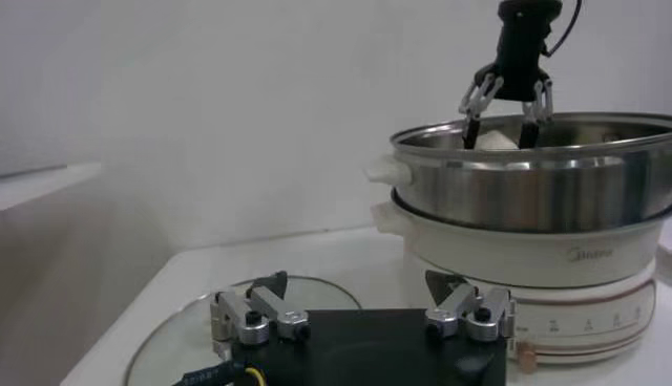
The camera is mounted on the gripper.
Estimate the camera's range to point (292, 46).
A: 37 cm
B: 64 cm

B

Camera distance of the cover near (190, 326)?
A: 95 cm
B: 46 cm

B

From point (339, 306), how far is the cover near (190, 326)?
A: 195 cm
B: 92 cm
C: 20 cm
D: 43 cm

C

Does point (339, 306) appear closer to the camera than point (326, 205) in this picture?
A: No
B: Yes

B

